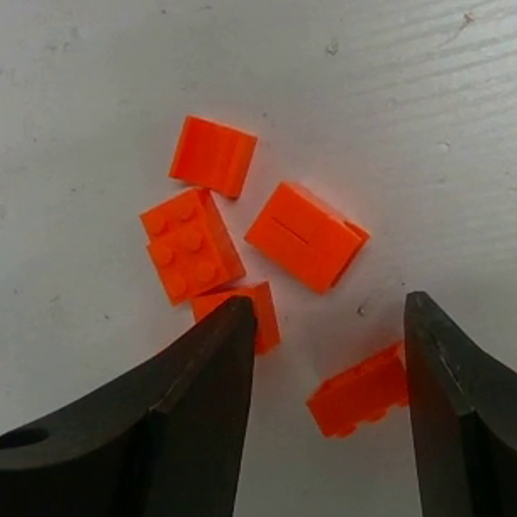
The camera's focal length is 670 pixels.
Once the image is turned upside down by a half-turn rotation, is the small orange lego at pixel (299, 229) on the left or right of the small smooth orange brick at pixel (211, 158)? left
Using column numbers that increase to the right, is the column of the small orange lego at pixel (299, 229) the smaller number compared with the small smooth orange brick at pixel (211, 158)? no
